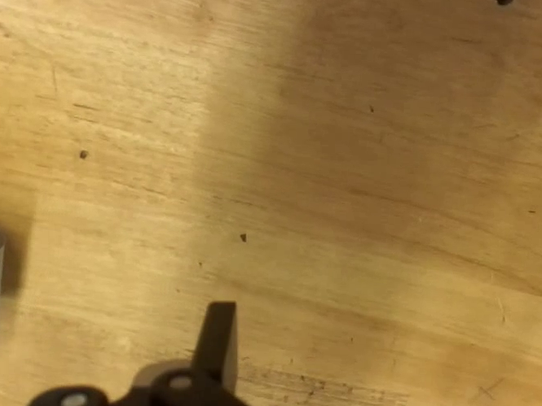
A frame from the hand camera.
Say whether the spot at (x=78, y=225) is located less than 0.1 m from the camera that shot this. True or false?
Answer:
False
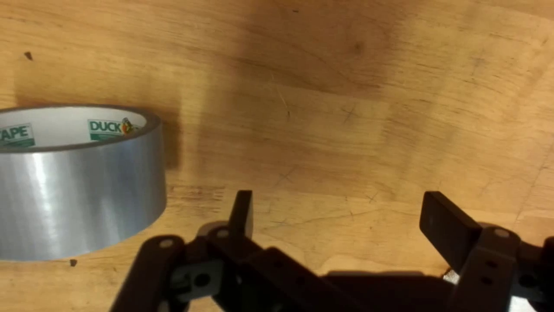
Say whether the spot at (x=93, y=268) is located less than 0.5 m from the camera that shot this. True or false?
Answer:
True
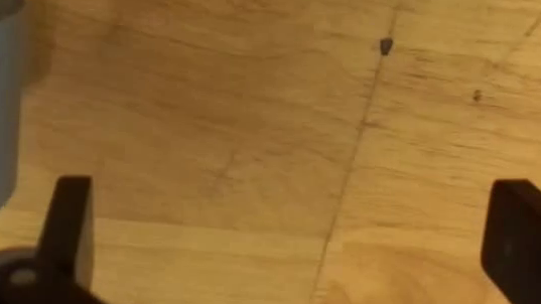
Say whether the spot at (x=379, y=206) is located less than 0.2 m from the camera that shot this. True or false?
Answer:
False
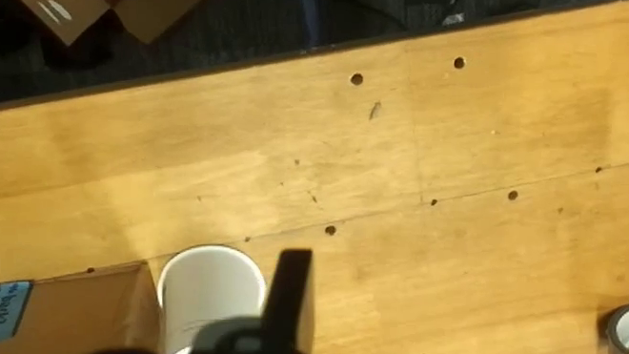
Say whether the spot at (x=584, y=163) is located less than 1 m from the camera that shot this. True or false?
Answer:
True
